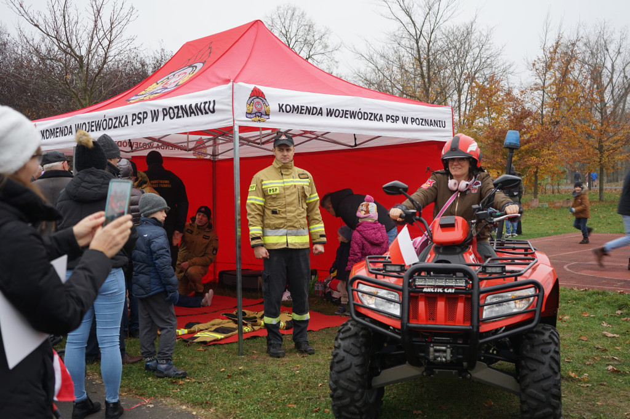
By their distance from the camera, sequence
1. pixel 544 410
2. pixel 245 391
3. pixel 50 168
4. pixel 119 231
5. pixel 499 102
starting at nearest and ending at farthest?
pixel 119 231 < pixel 544 410 < pixel 245 391 < pixel 50 168 < pixel 499 102

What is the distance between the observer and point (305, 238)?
5539mm

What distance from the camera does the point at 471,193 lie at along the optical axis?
395cm

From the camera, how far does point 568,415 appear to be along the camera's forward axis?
3.77 metres

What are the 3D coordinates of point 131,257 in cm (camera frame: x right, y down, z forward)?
(-178, 46, 503)

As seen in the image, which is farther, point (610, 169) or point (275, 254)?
point (610, 169)

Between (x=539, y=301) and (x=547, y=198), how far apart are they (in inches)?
1244

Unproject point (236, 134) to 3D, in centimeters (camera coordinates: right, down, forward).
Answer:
(-82, -78, 543)

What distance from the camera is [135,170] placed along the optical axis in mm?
7402

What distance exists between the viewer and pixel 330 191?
29.5 ft

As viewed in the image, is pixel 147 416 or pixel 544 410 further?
pixel 147 416

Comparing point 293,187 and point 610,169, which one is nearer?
point 293,187

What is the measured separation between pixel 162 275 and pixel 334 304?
400cm

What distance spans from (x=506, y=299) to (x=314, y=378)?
2216mm

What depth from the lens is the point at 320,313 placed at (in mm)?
7520

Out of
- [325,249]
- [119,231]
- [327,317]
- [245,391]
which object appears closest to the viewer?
[119,231]

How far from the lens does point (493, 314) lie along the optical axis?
10.0 feet

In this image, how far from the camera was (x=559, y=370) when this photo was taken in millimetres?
3037

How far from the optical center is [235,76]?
5773 mm

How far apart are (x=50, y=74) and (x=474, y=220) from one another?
16825mm

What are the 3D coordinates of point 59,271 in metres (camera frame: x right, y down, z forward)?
(-0.85, 0.20, 1.72)

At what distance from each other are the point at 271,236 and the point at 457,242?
255cm

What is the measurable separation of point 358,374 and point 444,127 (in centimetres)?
450
